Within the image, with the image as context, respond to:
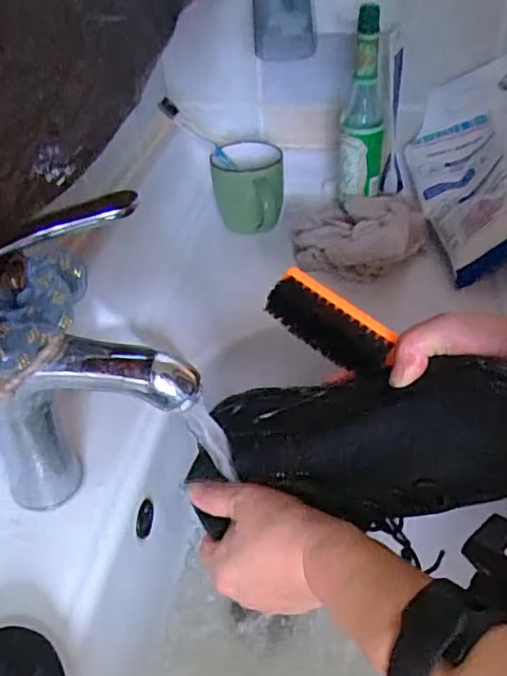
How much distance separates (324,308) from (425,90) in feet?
1.635

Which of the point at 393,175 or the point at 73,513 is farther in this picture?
the point at 393,175

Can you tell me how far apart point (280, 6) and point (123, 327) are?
365 mm

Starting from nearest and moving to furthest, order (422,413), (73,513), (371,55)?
(422,413)
(73,513)
(371,55)

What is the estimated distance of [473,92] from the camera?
732mm

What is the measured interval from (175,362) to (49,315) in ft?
0.235

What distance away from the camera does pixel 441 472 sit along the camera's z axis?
0.330 meters

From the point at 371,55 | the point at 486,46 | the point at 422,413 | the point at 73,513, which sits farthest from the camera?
the point at 486,46

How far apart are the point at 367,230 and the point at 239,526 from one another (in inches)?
14.59

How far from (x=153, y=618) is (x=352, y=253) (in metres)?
0.392

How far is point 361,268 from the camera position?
62.2 cm

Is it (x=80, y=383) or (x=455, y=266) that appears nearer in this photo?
(x=80, y=383)

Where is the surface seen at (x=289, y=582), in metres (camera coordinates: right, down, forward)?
(0.021, 0.143, 0.342)

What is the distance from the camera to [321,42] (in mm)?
658

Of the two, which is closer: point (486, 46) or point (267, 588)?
point (267, 588)

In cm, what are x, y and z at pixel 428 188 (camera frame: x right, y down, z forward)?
(21.4, -18.3, 71.3)

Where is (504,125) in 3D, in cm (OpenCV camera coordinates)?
(29.6, -25.1, 68.4)

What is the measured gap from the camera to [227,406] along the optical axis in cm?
42.3

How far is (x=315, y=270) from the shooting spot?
0.658 meters

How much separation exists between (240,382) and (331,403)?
0.694 ft

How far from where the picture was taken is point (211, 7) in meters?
0.702

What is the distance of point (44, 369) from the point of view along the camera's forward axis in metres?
0.341

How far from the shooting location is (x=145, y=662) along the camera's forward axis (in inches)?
18.22
